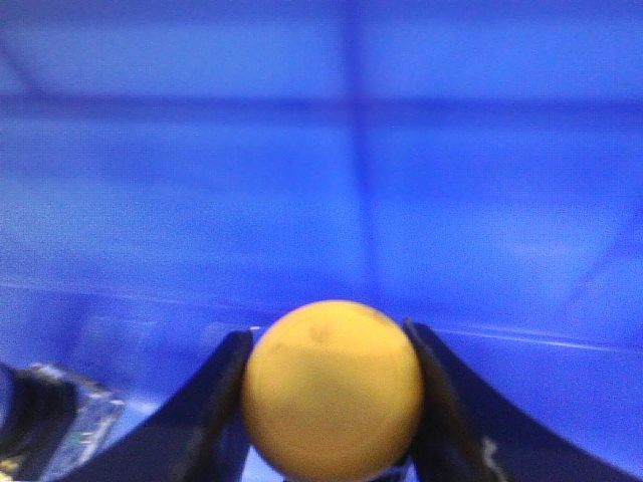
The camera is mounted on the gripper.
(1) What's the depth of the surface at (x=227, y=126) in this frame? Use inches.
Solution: About 3.9 inches
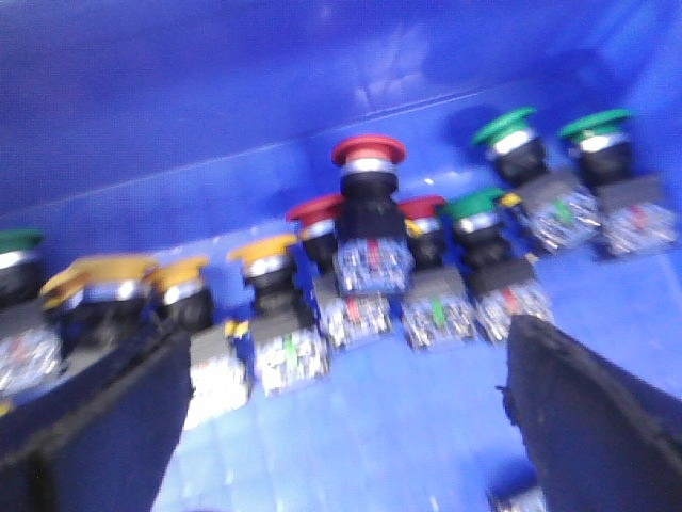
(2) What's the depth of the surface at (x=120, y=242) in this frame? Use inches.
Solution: About 11.4 inches
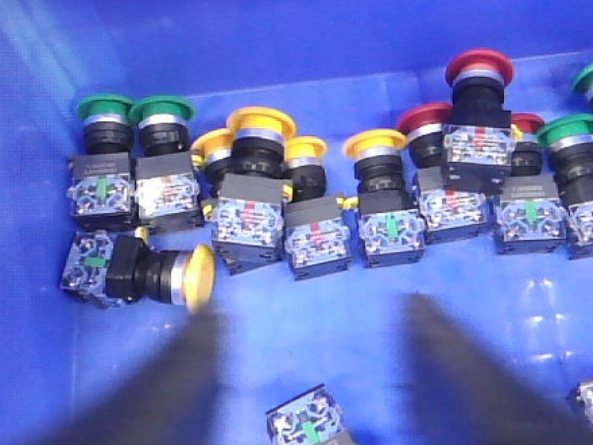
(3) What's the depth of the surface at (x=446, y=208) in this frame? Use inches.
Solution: About 14.5 inches
